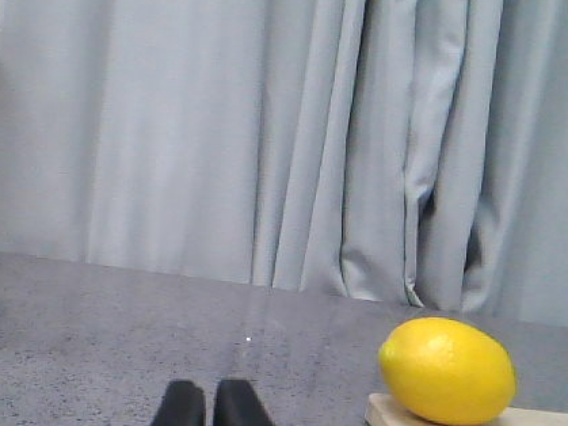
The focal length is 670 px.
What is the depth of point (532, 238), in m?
0.811
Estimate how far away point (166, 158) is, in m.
0.767
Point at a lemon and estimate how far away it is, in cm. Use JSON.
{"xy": [446, 369], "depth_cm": 39.1}
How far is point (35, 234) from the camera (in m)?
0.772
